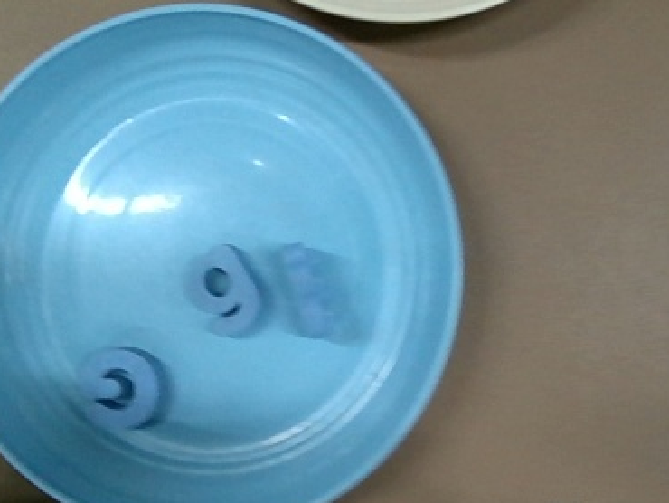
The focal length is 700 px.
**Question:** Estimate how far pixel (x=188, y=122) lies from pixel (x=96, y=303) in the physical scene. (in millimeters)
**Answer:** 82mm

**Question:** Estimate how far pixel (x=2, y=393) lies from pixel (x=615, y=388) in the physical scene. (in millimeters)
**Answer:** 239mm

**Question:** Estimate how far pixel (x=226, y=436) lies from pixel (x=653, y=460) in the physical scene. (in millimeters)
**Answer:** 170mm

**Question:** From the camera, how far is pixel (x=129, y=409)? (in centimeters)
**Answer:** 28.0cm

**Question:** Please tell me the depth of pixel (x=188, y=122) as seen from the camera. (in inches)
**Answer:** 11.3in

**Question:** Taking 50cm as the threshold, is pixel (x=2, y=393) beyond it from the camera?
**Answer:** nope

